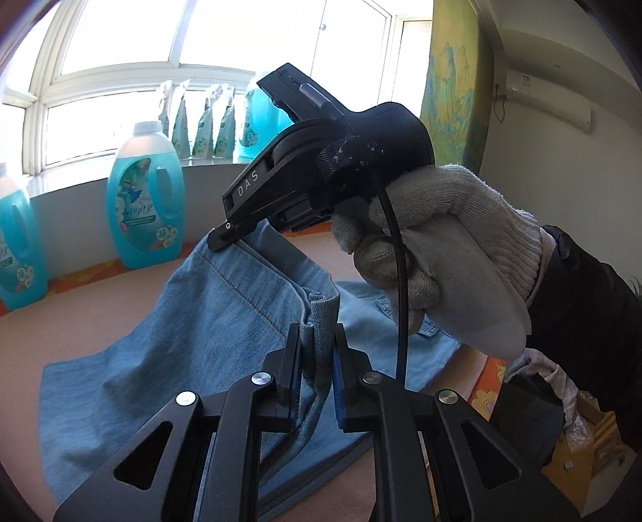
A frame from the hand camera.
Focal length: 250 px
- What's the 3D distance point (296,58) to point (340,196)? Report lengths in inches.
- 64.5 inches
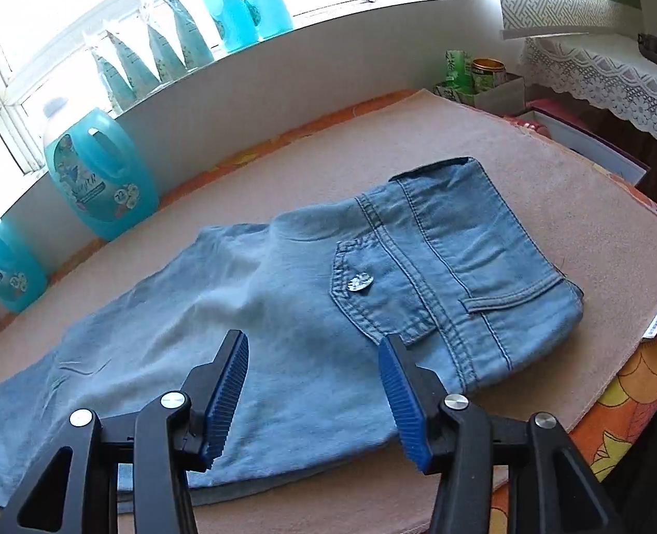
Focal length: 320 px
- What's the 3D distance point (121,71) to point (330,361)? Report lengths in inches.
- 28.7 inches
